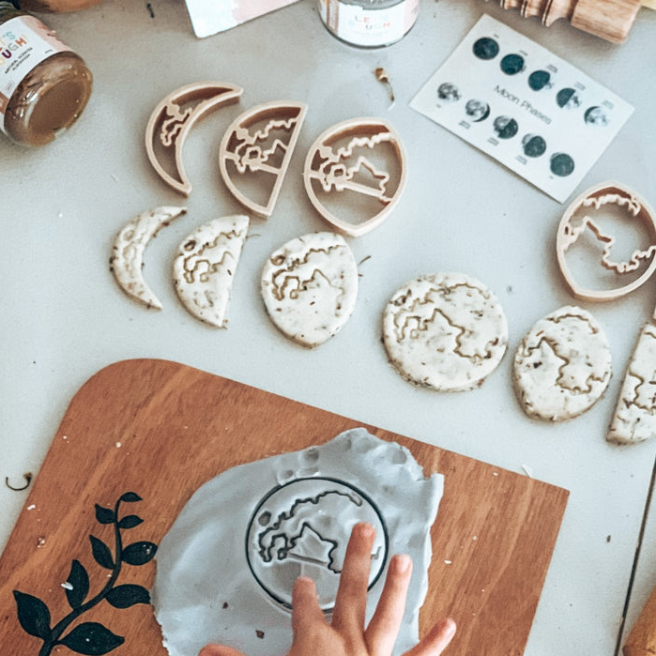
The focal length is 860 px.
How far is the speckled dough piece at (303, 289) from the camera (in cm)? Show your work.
Opposite edges: (311, 233), (311, 347)
Real size across the line of sight: about 9.8 cm
Size in pixels = 347 - 233 = 114 px
Depth = focal length * real size / size in pixels = 860 * 9.8 / 114 = 73.9 cm
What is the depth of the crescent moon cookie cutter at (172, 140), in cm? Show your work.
Opposite edges: (231, 84), (175, 192)
Real size across the line of sight: about 11.1 cm
Size in pixels = sqrt((231 - 175)^2 + (192 - 84)^2) = 122 px
Depth = focal length * real size / size in pixels = 860 * 11.1 / 122 = 78.2 cm
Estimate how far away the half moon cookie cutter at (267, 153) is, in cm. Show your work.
Opposite edges: (293, 101), (255, 215)
Real size across the line of sight: about 10.9 cm
Size in pixels = sqrt((293 - 255)^2 + (215 - 101)^2) = 120 px
Depth = focal length * real size / size in pixels = 860 * 10.9 / 120 = 78.1 cm
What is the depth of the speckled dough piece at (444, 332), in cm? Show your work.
Opposite edges: (381, 332), (507, 332)
Real size across the line of sight: about 10.7 cm
Size in pixels = 507 - 381 = 126 px
Depth = focal length * real size / size in pixels = 860 * 10.7 / 126 = 73.0 cm
